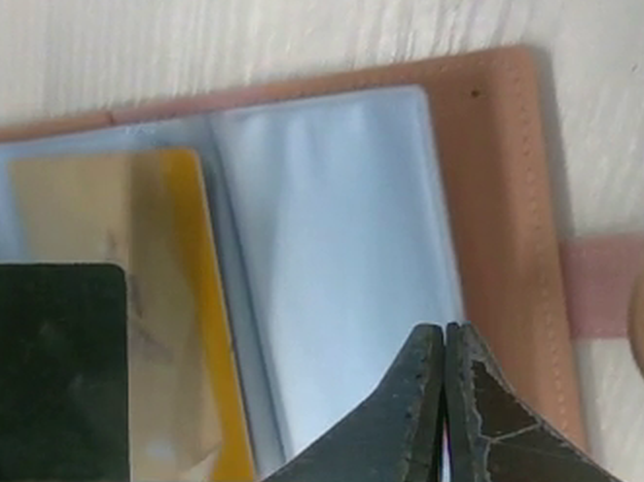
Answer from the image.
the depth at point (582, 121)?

around 16.0 cm

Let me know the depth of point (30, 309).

around 16.3 cm

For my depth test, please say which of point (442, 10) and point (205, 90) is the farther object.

point (205, 90)

